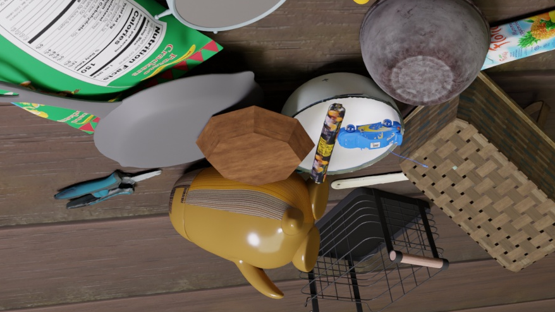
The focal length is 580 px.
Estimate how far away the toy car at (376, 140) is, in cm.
65.7
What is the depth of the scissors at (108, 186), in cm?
78.6
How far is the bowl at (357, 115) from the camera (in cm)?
70.8
